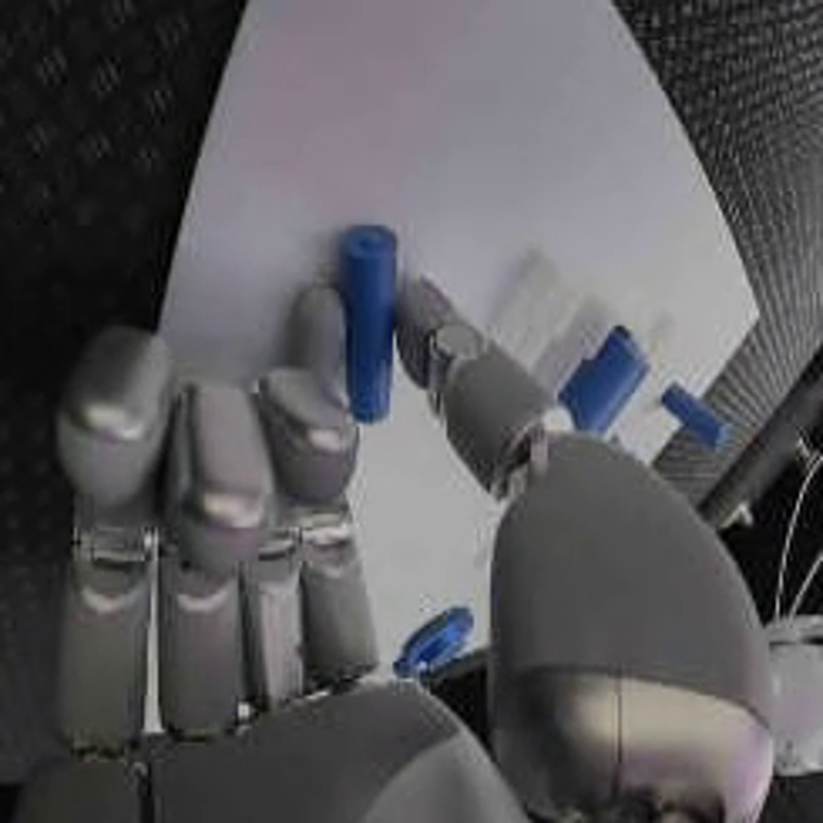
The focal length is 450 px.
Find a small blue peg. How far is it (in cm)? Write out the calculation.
Location: (371, 320)
Edges: (367, 226), (367, 424)
Size in pixels = 424 − 226 = 198 px
Real size ≈ 5.7 cm
Distance = focal length × real size ÷ size in pixels = 450 × 5.7 ÷ 198 = 13.0 cm
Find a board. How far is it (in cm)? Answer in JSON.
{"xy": [431, 28], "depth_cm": 9.2}
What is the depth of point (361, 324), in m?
0.130
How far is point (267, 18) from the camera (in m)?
0.077
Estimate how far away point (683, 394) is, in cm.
24.4
